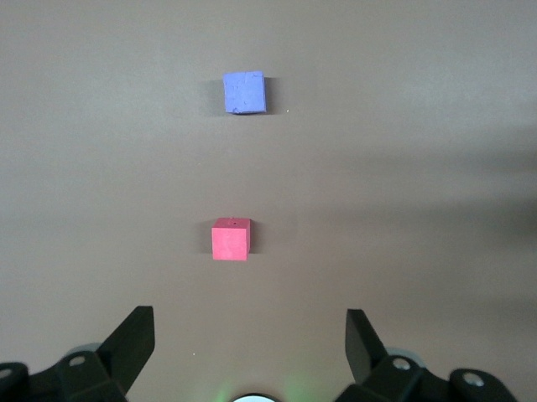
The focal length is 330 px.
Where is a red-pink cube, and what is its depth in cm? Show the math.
Position in the image: (230, 230)
Endpoints: (231, 218), (231, 260)
Size in pixels = 260 - 218 = 42 px
True size ≈ 7.6 cm
Depth = focal length · true size / size in pixels = 330 · 7.6 / 42 = 59.7 cm
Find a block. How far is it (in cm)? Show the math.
Position in the image: (243, 85)
Endpoints: (243, 72), (245, 113)
Size in pixels = √((245 - 243)² + (113 - 72)²) = 41 px
True size ≈ 6.1 cm
Depth = focal length · true size / size in pixels = 330 · 6.1 / 41 = 49.1 cm
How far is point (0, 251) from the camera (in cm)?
64.7
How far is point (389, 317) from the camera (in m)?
0.65
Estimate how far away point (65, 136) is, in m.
0.59
